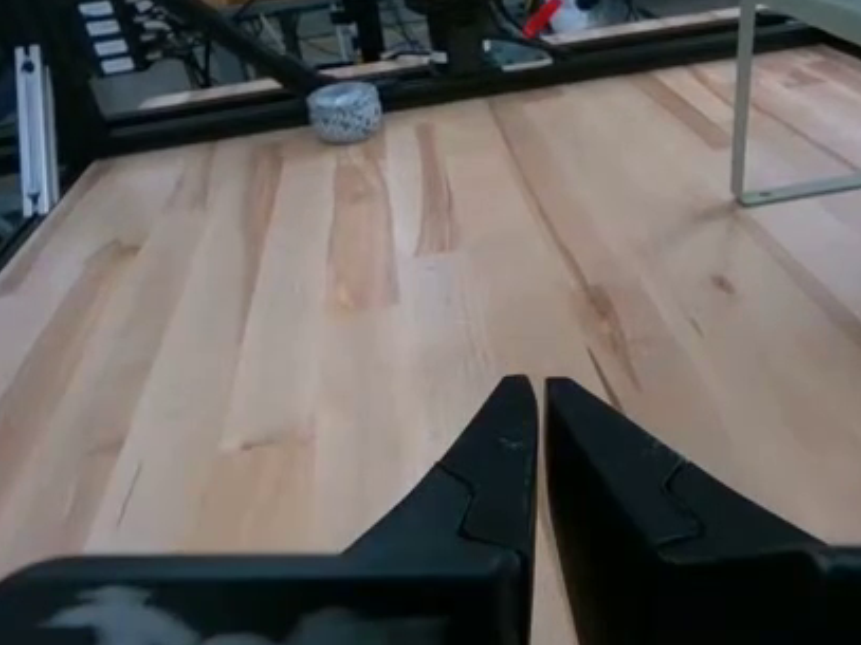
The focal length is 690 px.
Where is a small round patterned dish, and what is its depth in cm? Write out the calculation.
Pixel: (345, 102)
Edge pixels: (309, 113), (381, 113)
Apparent span = 381 - 309 = 72 px
Real span ~ 6.2 cm
Distance from the camera = focal length * real span / apparent span = 690 * 6.2 / 72 = 59.4 cm
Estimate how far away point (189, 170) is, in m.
0.589
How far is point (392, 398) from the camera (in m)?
0.321
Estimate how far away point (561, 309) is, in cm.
36.3
